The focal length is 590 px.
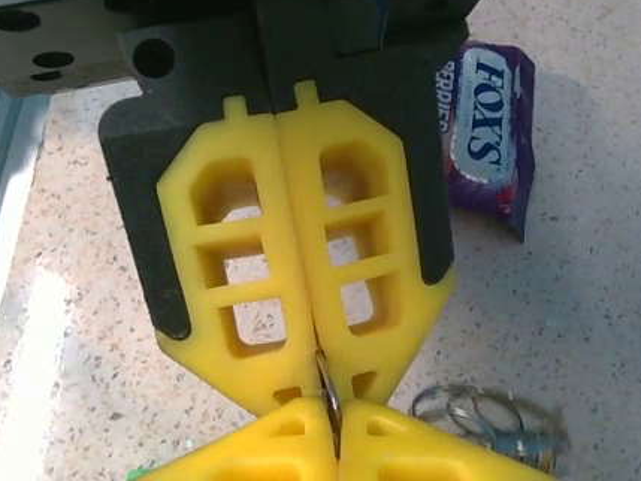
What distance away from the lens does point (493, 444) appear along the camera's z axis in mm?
280

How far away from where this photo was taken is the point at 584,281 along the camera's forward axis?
0.321 m

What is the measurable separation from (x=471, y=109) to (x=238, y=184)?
256 millimetres

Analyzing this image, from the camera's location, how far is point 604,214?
0.342 m

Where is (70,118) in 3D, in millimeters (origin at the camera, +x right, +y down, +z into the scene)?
(-146, -71, 340)

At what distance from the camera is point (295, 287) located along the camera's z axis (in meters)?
0.098

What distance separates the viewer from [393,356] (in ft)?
0.340

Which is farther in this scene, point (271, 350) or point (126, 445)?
point (126, 445)

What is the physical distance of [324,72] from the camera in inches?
3.61

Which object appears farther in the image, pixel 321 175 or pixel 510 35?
pixel 510 35

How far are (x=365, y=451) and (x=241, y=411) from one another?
214 mm

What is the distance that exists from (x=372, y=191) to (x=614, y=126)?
33.1 centimetres

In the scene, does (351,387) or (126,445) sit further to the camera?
(126,445)

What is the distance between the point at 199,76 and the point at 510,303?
0.258 m

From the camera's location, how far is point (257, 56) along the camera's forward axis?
93 mm

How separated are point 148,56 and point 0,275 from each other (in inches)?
9.81

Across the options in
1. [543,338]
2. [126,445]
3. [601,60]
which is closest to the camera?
[126,445]

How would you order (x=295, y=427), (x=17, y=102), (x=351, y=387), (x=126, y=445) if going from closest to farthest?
(x=295, y=427) → (x=351, y=387) → (x=126, y=445) → (x=17, y=102)

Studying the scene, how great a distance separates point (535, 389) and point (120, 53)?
0.262 m

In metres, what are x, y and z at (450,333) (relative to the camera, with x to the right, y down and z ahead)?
(0.067, 0.048, 0.302)

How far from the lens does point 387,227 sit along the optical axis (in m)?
0.099

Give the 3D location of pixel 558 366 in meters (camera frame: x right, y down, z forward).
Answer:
(0.121, 0.064, 0.299)

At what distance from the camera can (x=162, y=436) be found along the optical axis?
26.9 cm
